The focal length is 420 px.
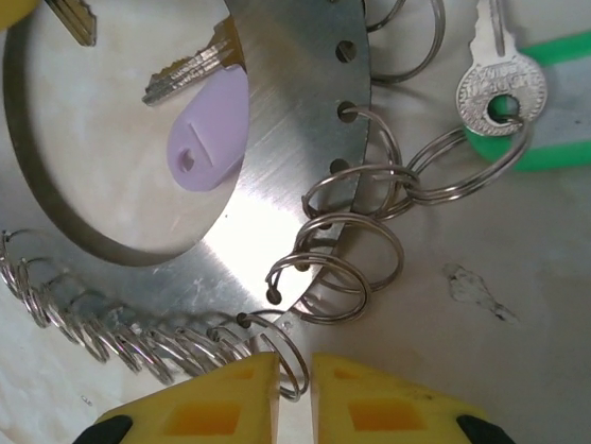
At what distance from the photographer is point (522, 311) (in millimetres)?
82

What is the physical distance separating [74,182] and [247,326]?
7.3 centimetres

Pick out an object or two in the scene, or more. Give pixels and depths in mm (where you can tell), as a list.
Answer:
- ring (273, 178)
- table (548, 381): 82 mm

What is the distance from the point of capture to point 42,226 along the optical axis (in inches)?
5.30

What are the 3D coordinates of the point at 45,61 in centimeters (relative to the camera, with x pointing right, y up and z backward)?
(-7.7, 5.0, -12.6)

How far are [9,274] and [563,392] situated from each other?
165 mm

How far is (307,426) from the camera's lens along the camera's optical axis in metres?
0.108

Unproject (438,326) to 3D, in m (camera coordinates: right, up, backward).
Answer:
(0.031, -0.022, -0.090)

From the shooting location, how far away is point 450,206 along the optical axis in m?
0.085

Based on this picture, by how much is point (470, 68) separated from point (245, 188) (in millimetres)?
54

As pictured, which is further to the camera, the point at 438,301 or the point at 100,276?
the point at 100,276

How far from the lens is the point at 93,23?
4.56 inches

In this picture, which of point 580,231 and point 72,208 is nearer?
point 580,231

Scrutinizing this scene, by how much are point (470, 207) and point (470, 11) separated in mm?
37

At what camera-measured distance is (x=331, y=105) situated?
3.44 inches

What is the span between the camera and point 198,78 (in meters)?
0.105

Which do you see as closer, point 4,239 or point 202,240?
point 202,240

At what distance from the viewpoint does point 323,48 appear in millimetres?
86
